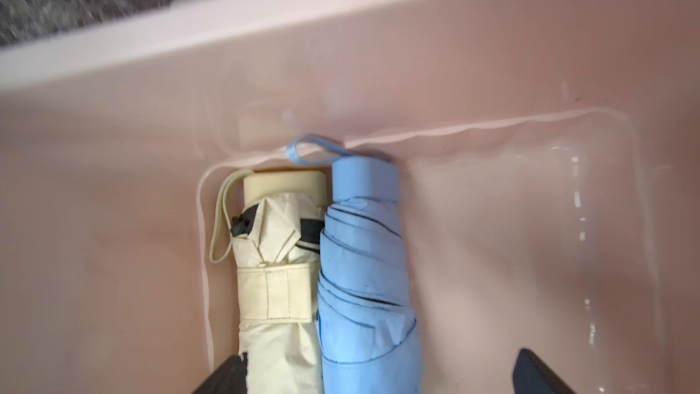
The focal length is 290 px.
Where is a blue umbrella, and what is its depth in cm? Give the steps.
Location: (367, 326)
Edge pixels: (318, 305), (408, 292)
Apparent span = √((408 - 318)² + (305 - 292)²) = 91 px
True span ≈ 5.1 cm
Depth = focal length × true span / apparent span = 290 × 5.1 / 91 = 16.3 cm
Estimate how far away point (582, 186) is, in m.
0.198
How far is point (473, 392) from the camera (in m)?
0.205
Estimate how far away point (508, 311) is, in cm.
20.3
